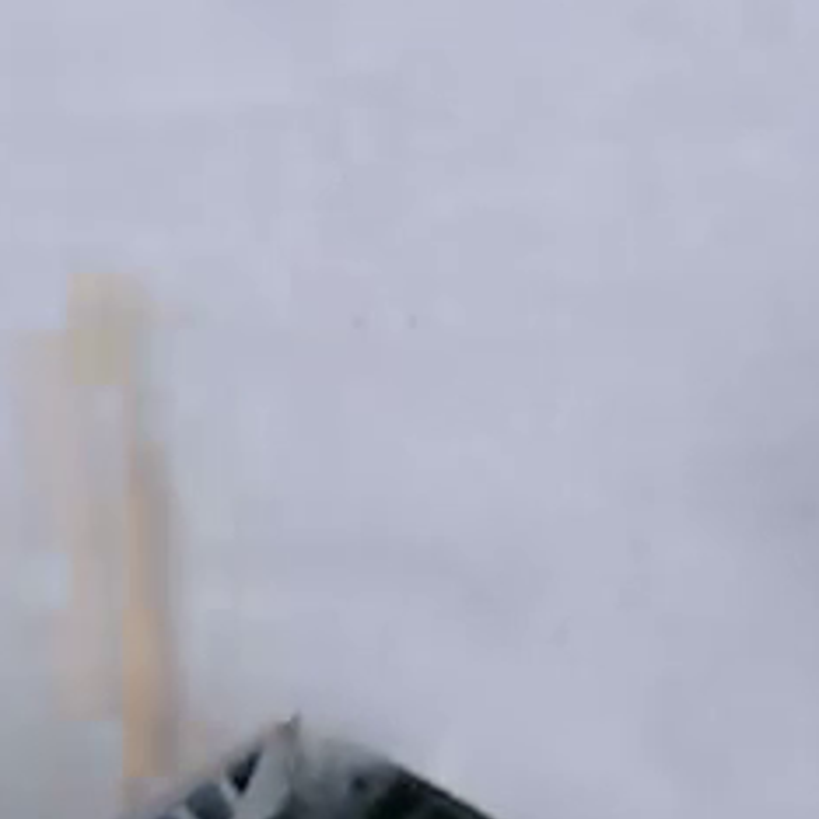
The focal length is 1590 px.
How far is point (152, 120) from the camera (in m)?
0.154
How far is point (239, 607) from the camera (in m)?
0.174
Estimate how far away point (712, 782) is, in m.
0.180
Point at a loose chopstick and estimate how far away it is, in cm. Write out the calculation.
Location: (117, 537)
Edge pixels: (54, 543), (172, 529)
Span in pixels = √((172 - 54)² + (543 - 529)²) = 119 px
Actual span ≈ 1.3 cm
Depth = focal length × actual span / span in pixels = 1590 × 1.3 / 119 = 17.4 cm
